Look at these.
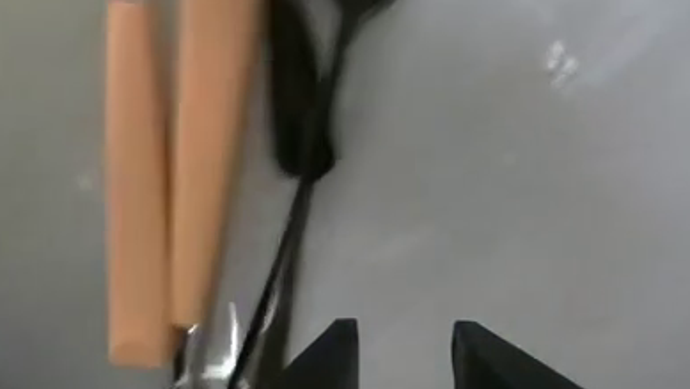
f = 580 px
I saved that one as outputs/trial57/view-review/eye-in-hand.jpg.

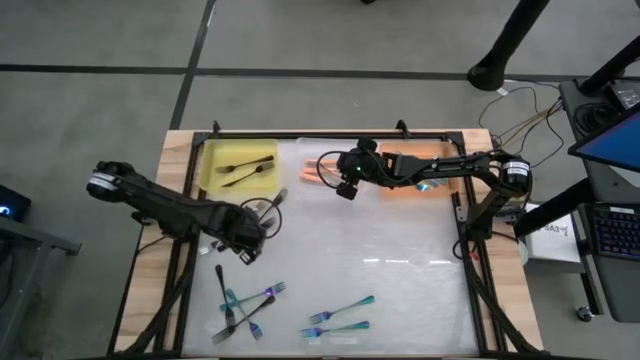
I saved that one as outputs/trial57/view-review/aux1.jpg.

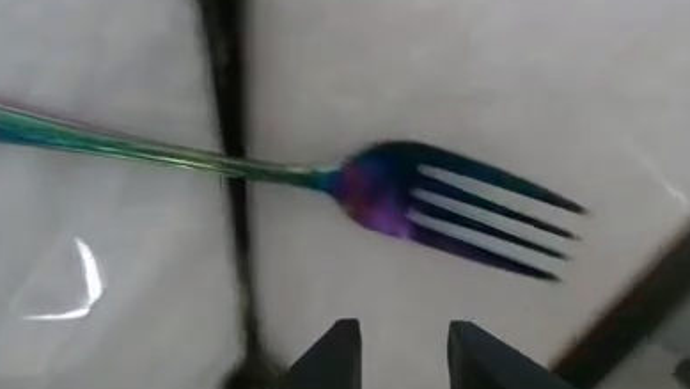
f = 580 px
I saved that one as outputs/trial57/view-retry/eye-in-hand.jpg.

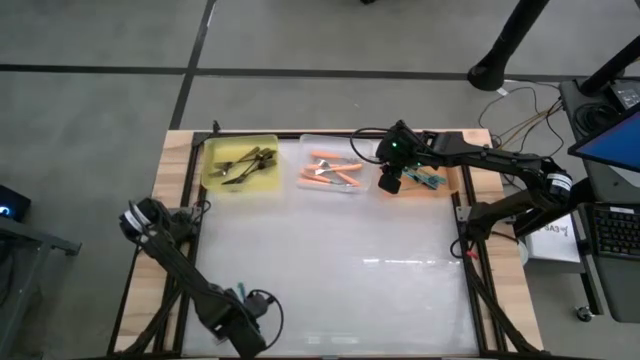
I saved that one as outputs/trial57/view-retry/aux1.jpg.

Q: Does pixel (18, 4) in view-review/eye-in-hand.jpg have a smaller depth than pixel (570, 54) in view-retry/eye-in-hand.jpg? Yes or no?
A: no
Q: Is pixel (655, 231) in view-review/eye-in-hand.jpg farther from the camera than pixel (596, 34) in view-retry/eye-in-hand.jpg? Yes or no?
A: yes
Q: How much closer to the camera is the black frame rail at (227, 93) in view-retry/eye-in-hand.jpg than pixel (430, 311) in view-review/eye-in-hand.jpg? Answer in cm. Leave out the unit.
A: 5.5
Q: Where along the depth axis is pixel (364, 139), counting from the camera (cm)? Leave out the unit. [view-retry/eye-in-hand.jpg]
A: 13.5
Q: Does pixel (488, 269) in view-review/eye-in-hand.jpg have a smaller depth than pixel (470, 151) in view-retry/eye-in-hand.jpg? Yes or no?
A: no
